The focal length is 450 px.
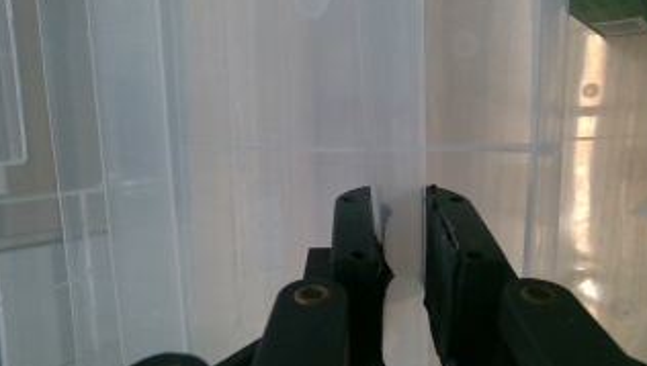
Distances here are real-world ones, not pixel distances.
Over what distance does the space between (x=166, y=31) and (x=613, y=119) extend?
0.237 meters

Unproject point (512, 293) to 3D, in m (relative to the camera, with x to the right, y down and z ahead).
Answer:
(0.031, 0.018, 0.070)

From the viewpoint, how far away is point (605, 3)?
0.505 feet

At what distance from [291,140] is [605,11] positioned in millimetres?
141

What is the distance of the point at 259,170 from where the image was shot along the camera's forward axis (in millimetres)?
233

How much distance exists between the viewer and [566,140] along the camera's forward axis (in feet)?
0.749

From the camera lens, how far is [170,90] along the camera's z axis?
25.3cm

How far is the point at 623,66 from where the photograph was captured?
206 millimetres

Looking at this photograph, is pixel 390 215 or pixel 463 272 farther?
pixel 390 215

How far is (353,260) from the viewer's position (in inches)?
3.07

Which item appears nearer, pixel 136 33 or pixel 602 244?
pixel 602 244

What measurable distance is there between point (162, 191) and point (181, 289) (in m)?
0.060

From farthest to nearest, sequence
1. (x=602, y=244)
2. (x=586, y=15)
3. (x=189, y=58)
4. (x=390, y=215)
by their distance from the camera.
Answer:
(x=189, y=58)
(x=602, y=244)
(x=586, y=15)
(x=390, y=215)

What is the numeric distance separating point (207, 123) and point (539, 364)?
8.59 inches

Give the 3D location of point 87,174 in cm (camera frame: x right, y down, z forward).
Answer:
(-15.4, -0.5, 30.0)

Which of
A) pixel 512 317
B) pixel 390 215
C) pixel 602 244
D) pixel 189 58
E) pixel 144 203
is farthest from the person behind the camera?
pixel 144 203

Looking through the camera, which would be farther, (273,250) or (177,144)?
(177,144)

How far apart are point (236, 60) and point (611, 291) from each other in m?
0.228

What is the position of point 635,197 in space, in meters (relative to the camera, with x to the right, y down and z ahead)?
(0.153, 0.007, 0.207)

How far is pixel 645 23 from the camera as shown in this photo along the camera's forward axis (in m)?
0.179

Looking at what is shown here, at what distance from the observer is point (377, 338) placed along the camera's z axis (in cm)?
8.1

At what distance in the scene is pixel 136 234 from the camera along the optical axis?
11.25 inches

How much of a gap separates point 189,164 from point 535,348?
225mm
